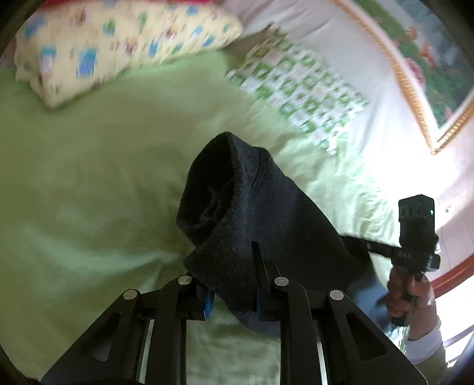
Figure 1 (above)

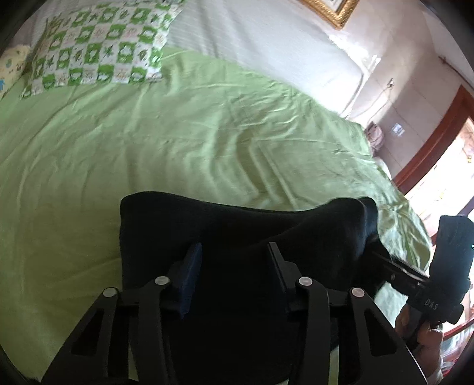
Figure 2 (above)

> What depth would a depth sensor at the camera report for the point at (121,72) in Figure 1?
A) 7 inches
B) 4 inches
A
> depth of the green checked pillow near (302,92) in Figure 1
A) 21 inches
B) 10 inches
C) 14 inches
C
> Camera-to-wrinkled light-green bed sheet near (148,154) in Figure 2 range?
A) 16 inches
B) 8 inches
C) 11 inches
B
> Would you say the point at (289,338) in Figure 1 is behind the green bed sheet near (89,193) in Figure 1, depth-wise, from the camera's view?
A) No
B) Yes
A
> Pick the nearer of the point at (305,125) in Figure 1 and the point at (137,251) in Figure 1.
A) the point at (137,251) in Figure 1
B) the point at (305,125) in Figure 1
A
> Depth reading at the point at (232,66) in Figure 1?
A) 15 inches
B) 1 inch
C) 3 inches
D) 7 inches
A
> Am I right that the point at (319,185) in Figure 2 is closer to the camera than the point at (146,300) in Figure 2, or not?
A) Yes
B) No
B
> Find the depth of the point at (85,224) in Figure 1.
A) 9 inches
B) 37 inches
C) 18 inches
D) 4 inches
D
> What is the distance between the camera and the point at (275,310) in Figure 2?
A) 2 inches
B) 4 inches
B
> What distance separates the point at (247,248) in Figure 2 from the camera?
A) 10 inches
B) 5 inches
B
